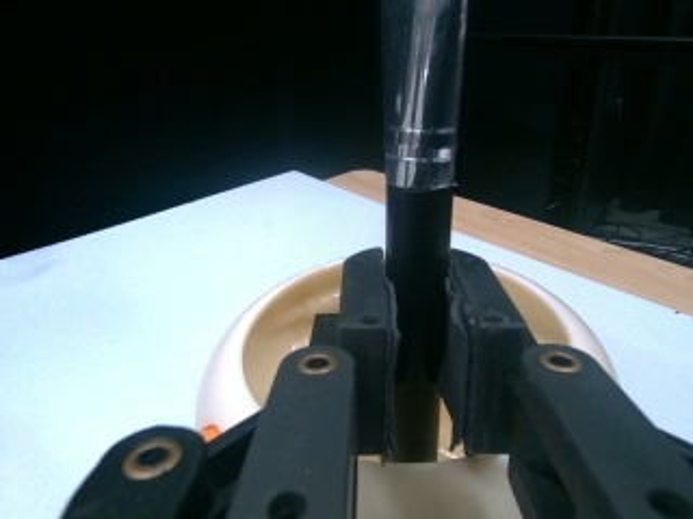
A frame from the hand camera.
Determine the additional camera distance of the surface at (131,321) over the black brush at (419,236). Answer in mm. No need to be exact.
213mm

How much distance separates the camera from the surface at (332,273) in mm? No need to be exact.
138mm

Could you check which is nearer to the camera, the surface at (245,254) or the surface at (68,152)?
the surface at (245,254)

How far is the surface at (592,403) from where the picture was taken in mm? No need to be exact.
60mm

